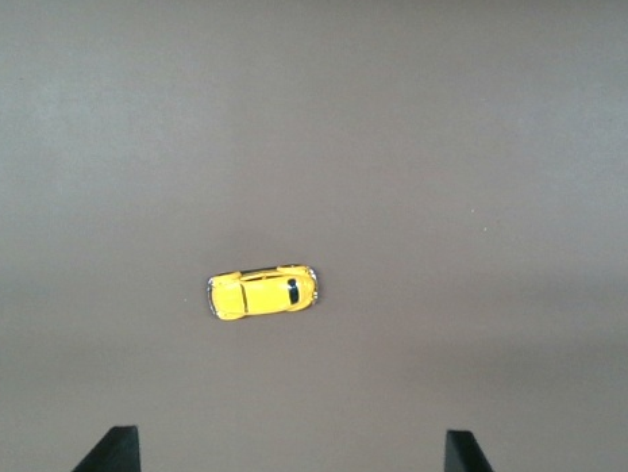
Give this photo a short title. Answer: Small toy on a plain surface
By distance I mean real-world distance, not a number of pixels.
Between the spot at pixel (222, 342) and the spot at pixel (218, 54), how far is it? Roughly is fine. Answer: Somewhere around 0.29 meters.
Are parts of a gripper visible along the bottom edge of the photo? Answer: Yes, two dark tips
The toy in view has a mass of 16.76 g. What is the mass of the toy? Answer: 16.76 g
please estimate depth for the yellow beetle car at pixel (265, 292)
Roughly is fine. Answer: Depth: 0.51 meters.
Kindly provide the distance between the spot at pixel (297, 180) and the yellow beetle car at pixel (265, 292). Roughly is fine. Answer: That's roughly 0.12 meters.
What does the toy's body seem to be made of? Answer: It seems to be made of painted metal or glossy plastic.
